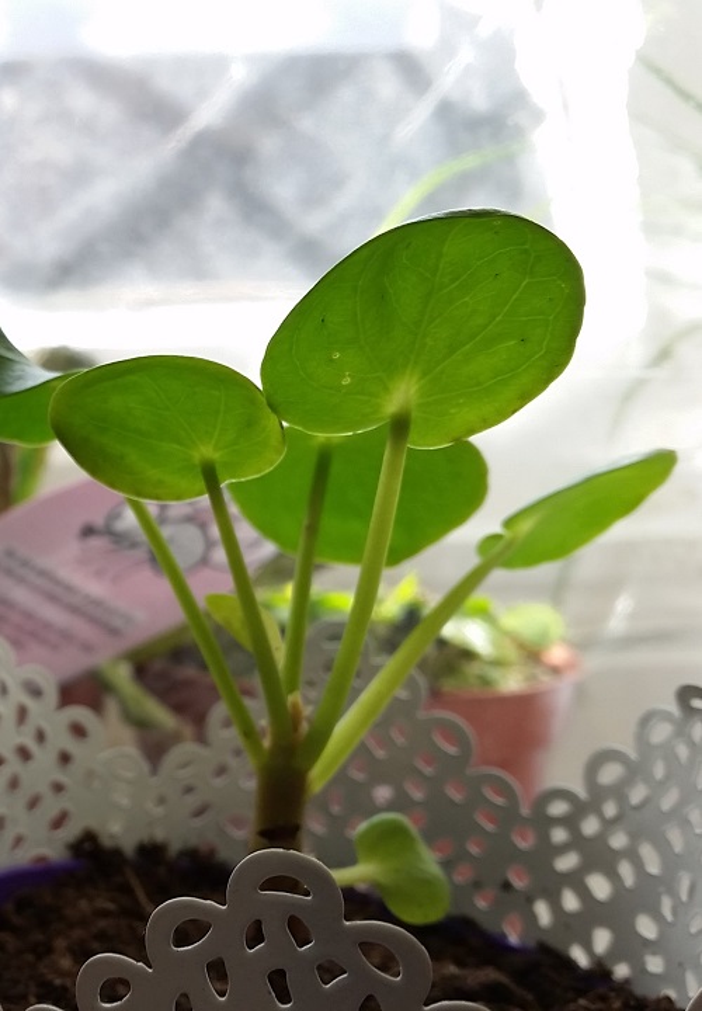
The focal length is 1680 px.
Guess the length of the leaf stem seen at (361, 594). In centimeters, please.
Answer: 5 centimetres.
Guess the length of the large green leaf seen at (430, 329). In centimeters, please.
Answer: 5 centimetres.
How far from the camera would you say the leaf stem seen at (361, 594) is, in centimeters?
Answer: 25 centimetres.
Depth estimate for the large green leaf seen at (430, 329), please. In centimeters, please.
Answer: 23 centimetres.
